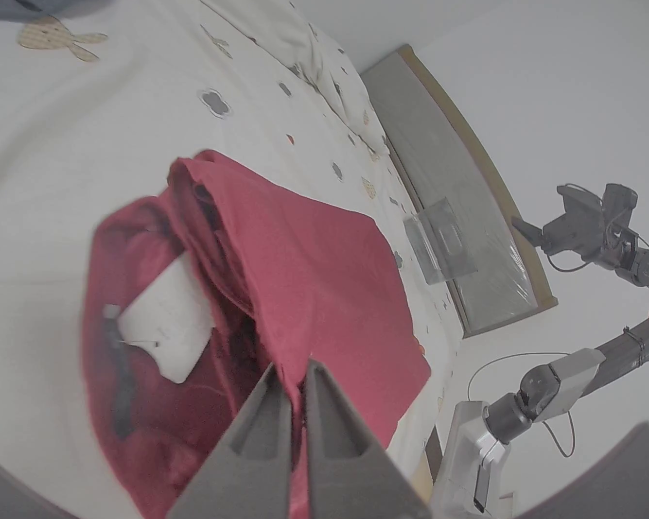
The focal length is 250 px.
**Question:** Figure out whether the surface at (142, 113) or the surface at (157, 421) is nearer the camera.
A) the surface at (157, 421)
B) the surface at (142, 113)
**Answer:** A

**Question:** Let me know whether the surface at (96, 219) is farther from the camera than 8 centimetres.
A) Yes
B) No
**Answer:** A

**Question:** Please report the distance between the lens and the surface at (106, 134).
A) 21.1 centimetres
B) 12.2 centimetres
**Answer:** B

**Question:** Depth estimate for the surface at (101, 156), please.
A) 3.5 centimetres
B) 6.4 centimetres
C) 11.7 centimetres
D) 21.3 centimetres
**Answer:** C

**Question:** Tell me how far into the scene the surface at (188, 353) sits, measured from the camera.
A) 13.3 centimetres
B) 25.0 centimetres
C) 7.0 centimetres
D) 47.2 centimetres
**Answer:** A

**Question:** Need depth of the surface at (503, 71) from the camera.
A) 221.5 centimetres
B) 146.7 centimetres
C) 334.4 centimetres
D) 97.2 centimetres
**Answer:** D

